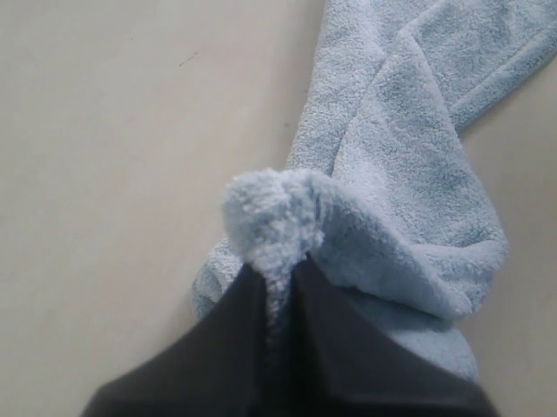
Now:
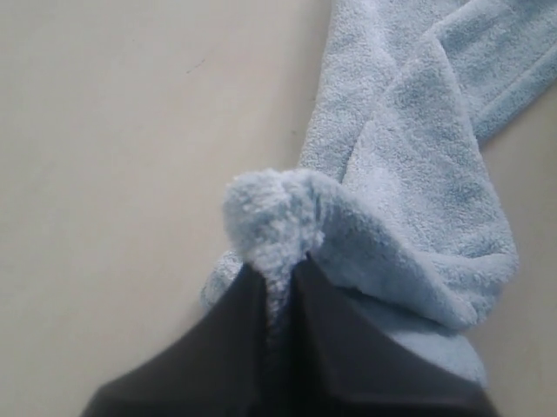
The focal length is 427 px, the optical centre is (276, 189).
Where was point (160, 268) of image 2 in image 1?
[151, 262]
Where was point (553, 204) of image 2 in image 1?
[544, 197]
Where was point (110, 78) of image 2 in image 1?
[100, 72]
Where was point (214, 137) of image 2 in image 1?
[206, 131]
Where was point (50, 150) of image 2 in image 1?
[39, 144]
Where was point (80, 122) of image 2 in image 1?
[70, 115]
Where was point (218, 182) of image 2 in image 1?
[209, 176]
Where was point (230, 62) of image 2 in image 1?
[221, 55]
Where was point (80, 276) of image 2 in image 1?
[70, 271]
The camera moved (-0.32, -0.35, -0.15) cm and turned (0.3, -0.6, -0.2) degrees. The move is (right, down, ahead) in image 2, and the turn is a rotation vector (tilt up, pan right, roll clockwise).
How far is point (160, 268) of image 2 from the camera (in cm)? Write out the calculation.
Same point in image 1: (151, 262)
Lens distortion: small
Without the rotation = (151, 262) rotated by (-0.3, 0.6, 0.2) degrees = (155, 264)
Parallax in x = 155 − 160 = -5 px, too small to triangulate
Estimated depth ≈ 32.4 cm
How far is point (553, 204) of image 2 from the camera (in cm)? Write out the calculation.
Same point in image 1: (544, 197)
Lens distortion: small
Without the rotation = (544, 197) rotated by (-0.3, 0.6, 0.2) degrees = (550, 200)
Parallax in y = 200 − 204 = -4 px, too small to triangulate
Estimated depth ≈ 33.1 cm
